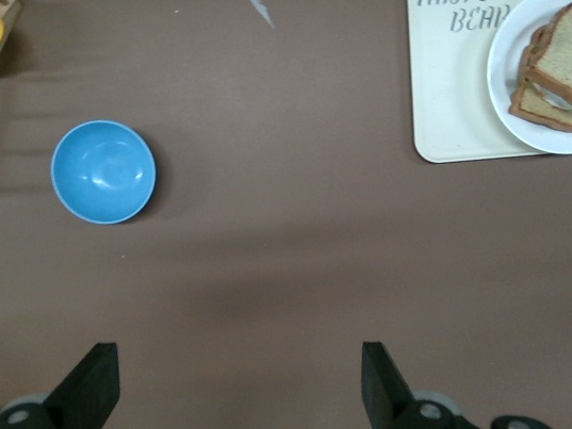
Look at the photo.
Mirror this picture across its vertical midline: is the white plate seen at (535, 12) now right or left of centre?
Left.
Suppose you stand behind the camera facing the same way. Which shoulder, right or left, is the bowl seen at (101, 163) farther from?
Right.
